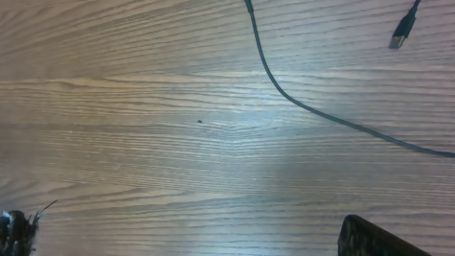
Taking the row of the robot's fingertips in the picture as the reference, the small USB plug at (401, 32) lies above it.
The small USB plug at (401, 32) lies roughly 389 millimeters from the fingertips.
